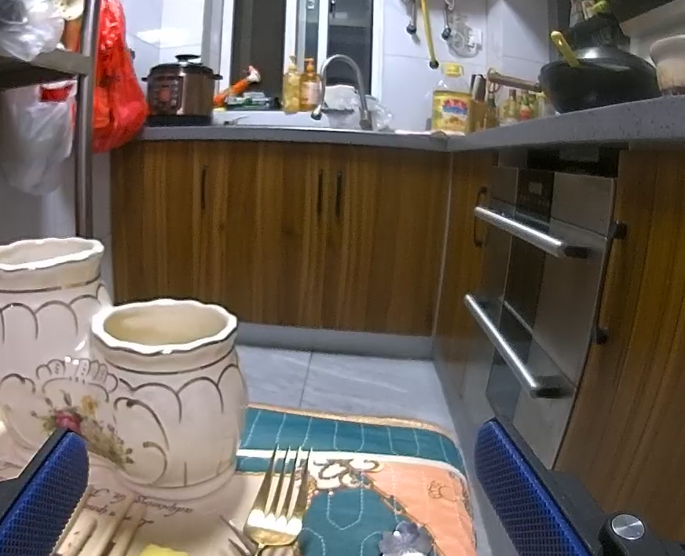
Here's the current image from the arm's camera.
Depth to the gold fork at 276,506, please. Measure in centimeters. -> About 24.3 cm
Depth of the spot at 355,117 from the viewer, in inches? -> About 77.5 in
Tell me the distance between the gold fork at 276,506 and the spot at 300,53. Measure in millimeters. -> About 2231 mm
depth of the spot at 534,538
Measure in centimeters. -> About 7.8 cm
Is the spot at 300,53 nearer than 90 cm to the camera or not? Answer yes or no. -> No
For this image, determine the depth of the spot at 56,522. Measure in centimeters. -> About 7.8 cm
